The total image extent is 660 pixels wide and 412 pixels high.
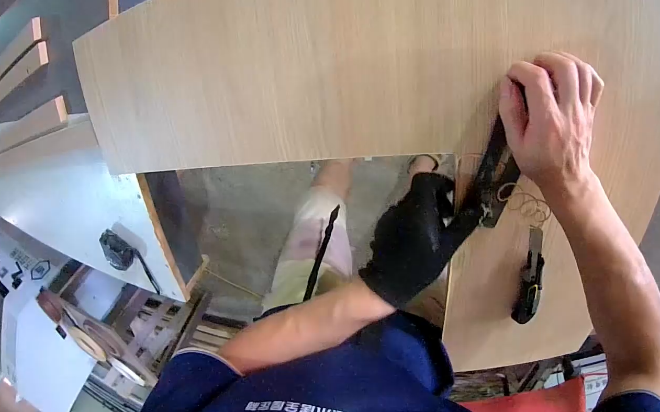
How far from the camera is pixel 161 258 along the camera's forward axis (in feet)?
1.721

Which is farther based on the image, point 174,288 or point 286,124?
point 174,288

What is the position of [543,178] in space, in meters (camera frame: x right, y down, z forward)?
(0.204, -0.023, 0.261)

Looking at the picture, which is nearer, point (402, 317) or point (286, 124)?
point (286, 124)

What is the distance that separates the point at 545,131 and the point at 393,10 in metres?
0.169

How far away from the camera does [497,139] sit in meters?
0.285

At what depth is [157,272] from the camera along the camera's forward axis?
55.3cm

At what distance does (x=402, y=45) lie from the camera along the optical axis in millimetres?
258

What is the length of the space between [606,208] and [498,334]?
33.3cm

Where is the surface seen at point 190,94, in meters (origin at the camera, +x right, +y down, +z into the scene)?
(-0.159, -0.119, 0.322)

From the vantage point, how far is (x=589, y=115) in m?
0.214

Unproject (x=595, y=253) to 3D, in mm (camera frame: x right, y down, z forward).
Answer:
(248, 53, 228)

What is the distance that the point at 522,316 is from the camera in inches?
16.34

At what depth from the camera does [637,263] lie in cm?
20.2

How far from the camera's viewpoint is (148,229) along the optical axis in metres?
0.488

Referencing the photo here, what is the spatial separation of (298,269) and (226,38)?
425 mm

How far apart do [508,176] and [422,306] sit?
13.35 inches

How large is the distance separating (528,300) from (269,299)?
429mm

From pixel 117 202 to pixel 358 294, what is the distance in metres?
0.430

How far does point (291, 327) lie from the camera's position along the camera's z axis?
0.335 m
